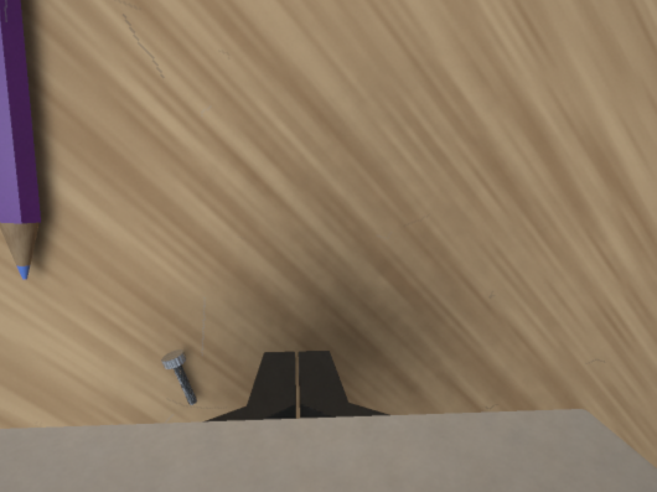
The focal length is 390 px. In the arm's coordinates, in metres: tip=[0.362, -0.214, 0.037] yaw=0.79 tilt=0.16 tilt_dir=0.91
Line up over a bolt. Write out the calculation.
Bolt: pixel (180, 373)
Spot straight below the gripper: (284, 332)
Error right in the picture: about -0.034 m
Error up in the picture: about -0.010 m
Picture right, in the arm's axes = (cos(yaw), sin(yaw)) = (cos(0.79), sin(0.79)) = (0.704, 0.710)
Picture up, in the arm's axes = (-sin(yaw), cos(yaw)) = (-0.710, 0.704)
Move = error right * picture right + error up * picture up = -0.034 * (0.704, 0.710) + (-0.010) * (-0.710, 0.704) = (-0.017, -0.031) m
New position = tip + move = (0.362, -0.214) + (-0.017, -0.031) = (0.345, -0.245) m
Length of the move = sqrt((-0.017)^2 + (-0.031)^2) = 0.035 m
Lined up already (within 0.02 m)? 0.035 >= 0.02, so no
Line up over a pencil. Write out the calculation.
Pencil: pixel (4, 89)
Spot straight below the gripper: (284, 332)
Error right in the picture: about -0.067 m
Error up in the picture: about 0.072 m
Picture right, in the arm's axes = (cos(yaw), sin(yaw)) = (cos(0.79), sin(0.79)) = (0.704, 0.710)
Picture up, in the arm's axes = (-sin(yaw), cos(yaw)) = (-0.710, 0.704)
Move = error right * picture right + error up * picture up = -0.067 * (0.704, 0.710) + 0.072 * (-0.710, 0.704) = (-0.098, 0.003) m
New position = tip + move = (0.362, -0.214) + (-0.098, 0.003) = (0.264, -0.211) m
Length of the move = sqrt((-0.098)^2 + 0.003^2) = 0.098 m
Lined up already (within 0.02 m)? 0.098 >= 0.02, so no
